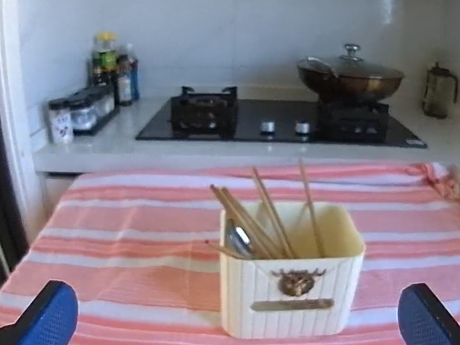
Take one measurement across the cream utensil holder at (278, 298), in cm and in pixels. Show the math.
Real size ≈ 15.4 cm
Edges: (220, 270), (360, 270)
Size in the image = 360 - 220 = 140 px
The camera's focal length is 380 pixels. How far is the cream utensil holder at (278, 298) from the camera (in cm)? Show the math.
Distance = focal length × real size / size in the image = 380 × 15.4 / 140 = 41.8 cm
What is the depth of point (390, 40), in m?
1.258
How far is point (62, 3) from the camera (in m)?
0.936
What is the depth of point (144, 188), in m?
0.792
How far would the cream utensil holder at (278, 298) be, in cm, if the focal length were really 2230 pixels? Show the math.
Distance = focal length × real size / size in the image = 2230 × 15.4 / 140 = 245.3 cm
